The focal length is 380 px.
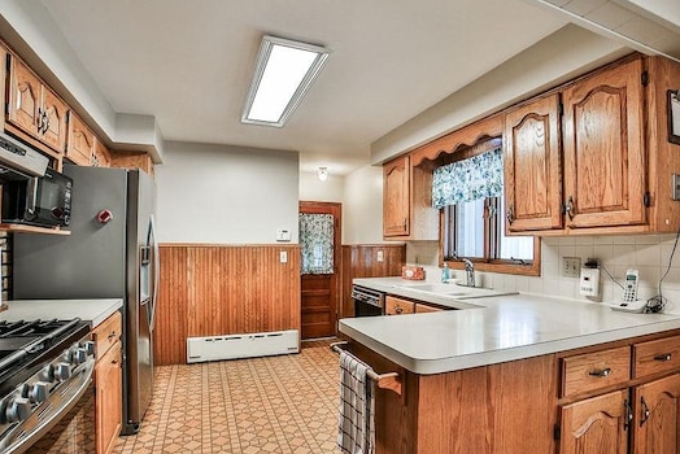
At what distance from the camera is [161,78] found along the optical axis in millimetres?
2633

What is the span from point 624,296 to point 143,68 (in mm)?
3107

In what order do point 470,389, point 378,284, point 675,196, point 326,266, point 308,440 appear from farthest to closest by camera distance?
1. point 326,266
2. point 378,284
3. point 308,440
4. point 675,196
5. point 470,389

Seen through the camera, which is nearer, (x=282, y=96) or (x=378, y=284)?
(x=282, y=96)

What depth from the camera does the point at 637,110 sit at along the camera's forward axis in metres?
1.75

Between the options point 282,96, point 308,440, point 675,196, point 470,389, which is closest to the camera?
point 470,389

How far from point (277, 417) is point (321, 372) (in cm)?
105

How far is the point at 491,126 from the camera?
8.72 ft

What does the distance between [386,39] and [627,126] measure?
128cm

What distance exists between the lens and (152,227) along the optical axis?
2759mm

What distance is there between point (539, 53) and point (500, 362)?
180 centimetres

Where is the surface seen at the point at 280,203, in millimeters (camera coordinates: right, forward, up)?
(-700, 4505, 278)

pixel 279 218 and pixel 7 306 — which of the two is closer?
pixel 7 306

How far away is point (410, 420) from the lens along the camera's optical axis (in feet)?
3.73

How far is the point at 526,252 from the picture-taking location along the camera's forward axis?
107 inches

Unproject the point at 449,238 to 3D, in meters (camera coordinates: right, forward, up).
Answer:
(1.03, 3.56, -0.11)

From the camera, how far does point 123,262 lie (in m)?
2.38

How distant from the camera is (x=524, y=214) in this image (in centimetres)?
233

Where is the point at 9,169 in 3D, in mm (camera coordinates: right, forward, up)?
(-1247, 1441, 216)

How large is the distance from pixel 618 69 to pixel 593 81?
0.12 meters

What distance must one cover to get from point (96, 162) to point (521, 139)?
316cm

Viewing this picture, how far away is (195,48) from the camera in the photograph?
2251mm

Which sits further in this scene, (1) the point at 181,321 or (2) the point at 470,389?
(1) the point at 181,321
